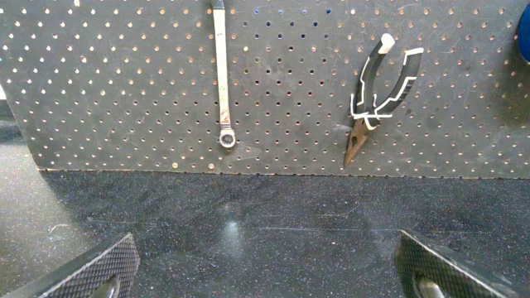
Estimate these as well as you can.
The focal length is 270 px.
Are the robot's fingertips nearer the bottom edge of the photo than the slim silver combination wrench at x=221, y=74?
yes
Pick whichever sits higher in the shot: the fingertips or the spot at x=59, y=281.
the fingertips
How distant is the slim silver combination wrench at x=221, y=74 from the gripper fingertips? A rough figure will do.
about 25 cm
